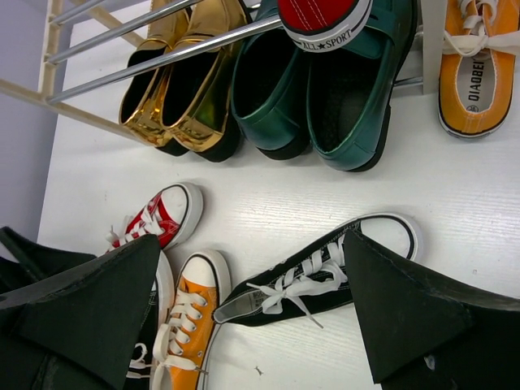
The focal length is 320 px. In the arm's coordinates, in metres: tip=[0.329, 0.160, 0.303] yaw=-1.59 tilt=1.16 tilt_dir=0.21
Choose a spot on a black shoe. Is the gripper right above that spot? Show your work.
Black shoe: at (311, 279)
Where the gripper would land: (366, 258)
Offset right in the image ≈ -0.044 m
Offset up in the image ≈ -0.023 m
Image right, in the arm's axes = (cos(yaw), sin(yaw)) = (cos(-1.59), sin(-1.59)) = (-0.019, -1.000)
Image up, in the arm's axes = (-sin(yaw), cos(yaw)) = (1.000, -0.019)
Move = offset right × image right + offset up × image up = -0.044 × (-0.019, -1.000) + (-0.023) × (1.000, -0.019) = (-0.022, 0.044) m
Target = tip + move = (0.329, 0.160) + (-0.022, 0.044) = (0.307, 0.204) m
Length of the move = √((-0.022)² + 0.044²) = 0.049 m
Lined up (within 0.02 m)? 0.049 ≥ 0.02, so no
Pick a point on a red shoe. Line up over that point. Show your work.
Red shoe: at (318, 24)
Where the gripper would land: (366, 258)
Offset right in the image ≈ 0.026 m, after correcting for the viewing angle (in raw pixels, the point is left of the landing spot)
Offset up in the image ≈ 0.143 m
Image right, in the arm's axes = (cos(yaw), sin(yaw)) = (cos(-1.59), sin(-1.59)) = (-0.019, -1.000)
Image up, in the arm's axes = (-sin(yaw), cos(yaw)) = (1.000, -0.019)
Move = offset right × image right + offset up × image up = 0.026 × (-0.019, -1.000) + 0.143 × (1.000, -0.019) = (0.143, -0.029) m
Target = tip + move = (0.329, 0.160) + (0.143, -0.029) = (0.472, 0.131) m
Length of the move = √(0.143² + (-0.029)²) = 0.146 m
Already lined up (within 0.02 m)? 0.146 ≥ 0.02, so no
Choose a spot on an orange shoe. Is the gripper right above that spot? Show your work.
Orange shoe: at (481, 34)
Where the gripper would land: (366, 258)
Offset right in the image ≈ 0.139 m
Offset up in the image ≈ 0.202 m
Image right, in the arm's axes = (cos(yaw), sin(yaw)) = (cos(-1.59), sin(-1.59)) = (-0.019, -1.000)
Image up, in the arm's axes = (-sin(yaw), cos(yaw)) = (1.000, -0.019)
Move = offset right × image right + offset up × image up = 0.139 × (-0.019, -1.000) + 0.202 × (1.000, -0.019) = (0.199, -0.143) m
Target = tip + move = (0.329, 0.160) + (0.199, -0.143) = (0.528, 0.017) m
Length of the move = √(0.199² + (-0.143)²) = 0.245 m
Lined up (within 0.02 m)? 0.245 ≥ 0.02, so no
